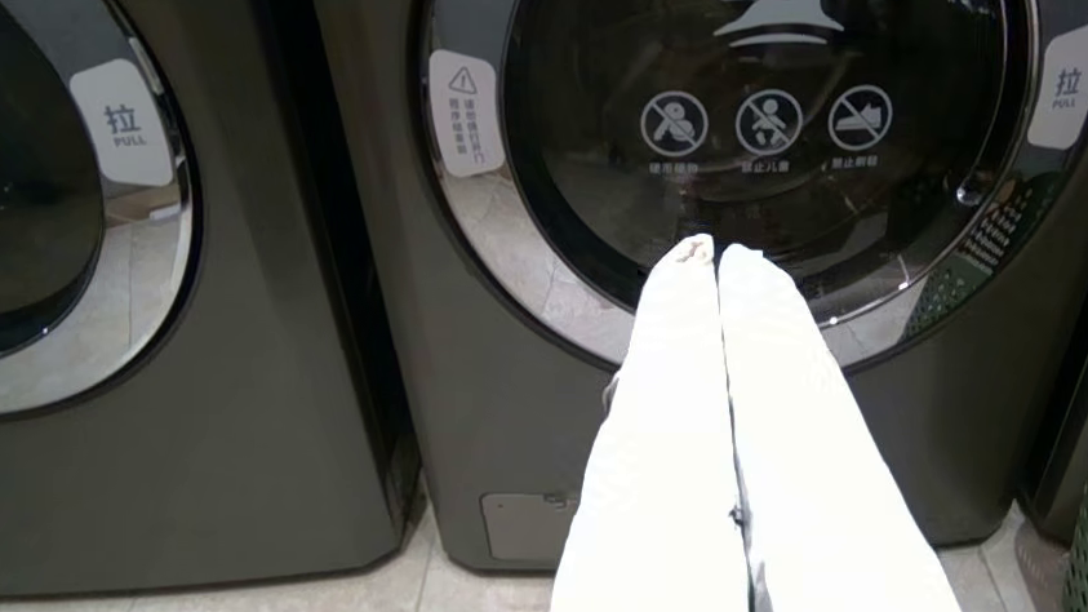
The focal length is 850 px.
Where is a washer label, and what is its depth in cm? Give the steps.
Position in the image: (1070, 75)
Edges: (1055, 148), (1080, 27)
Size in the image = √((1080 − 1055)² + (148 − 27)²) = 124 px
Physical size ≈ 9.4 cm
Depth = focal length × physical size ÷ size in the image = 850 × 9.4 ÷ 124 = 64.4 cm
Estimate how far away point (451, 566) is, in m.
1.002
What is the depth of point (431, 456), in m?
0.880
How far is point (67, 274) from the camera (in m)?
0.720
